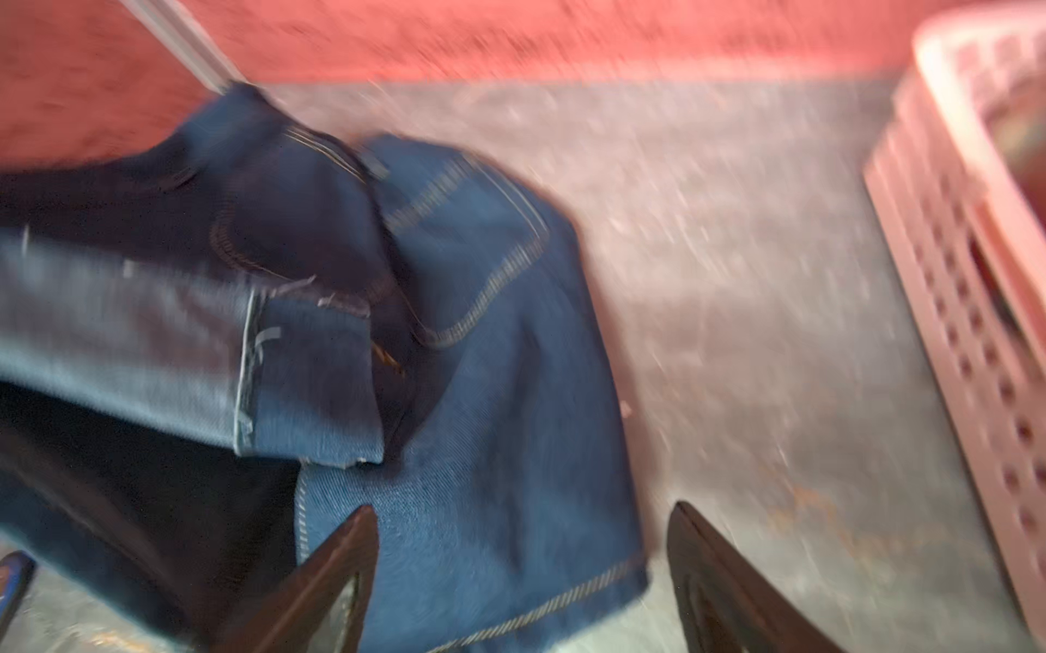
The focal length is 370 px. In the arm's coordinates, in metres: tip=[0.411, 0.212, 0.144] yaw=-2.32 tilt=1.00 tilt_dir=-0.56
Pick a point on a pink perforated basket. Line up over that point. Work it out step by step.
Pink perforated basket: at (953, 254)
Where the gripper would land: (572, 530)
Offset right in the picture ≈ 0.196 m
Offset up in the picture ≈ 0.108 m
Picture right, in the arm's axes = (cos(yaw), sin(yaw)) = (cos(-2.32), sin(-2.32)) = (-0.681, -0.732)
Picture up, in the arm's axes = (-sin(yaw), cos(yaw)) = (0.732, -0.681)
Move = offset right * picture right + offset up * picture up = 0.196 * (-0.681, -0.732) + 0.108 * (0.732, -0.681) = (-0.054, -0.217) m
Goal = tip + move = (0.411, 0.212) + (-0.054, -0.217) = (0.357, -0.005) m
Length of the move = sqrt((-0.054)^2 + (-0.217)^2) = 0.224 m
Lined up before the move (within 0.02 m)? 0.224 >= 0.02, so no
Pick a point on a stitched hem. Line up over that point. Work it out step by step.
Stitched hem: at (622, 567)
Where the gripper would land: (572, 530)
Offset right in the picture ≈ 0.022 m
Offset up in the picture ≈ -0.015 m
Picture right, in the arm's axes = (cos(yaw), sin(yaw)) = (cos(-2.32), sin(-2.32)) = (-0.681, -0.732)
Picture up, in the arm's axes = (-sin(yaw), cos(yaw)) = (0.732, -0.681)
Move = offset right * picture right + offset up * picture up = 0.022 * (-0.681, -0.732) + (-0.015) * (0.732, -0.681) = (-0.026, -0.006) m
Goal = tip + move = (0.411, 0.212) + (-0.026, -0.006) = (0.385, 0.206) m
Length of the move = sqrt((-0.026)^2 + (-0.006)^2) = 0.027 m
Lined up before the move (within 0.02 m)? 0.027 >= 0.02, so no
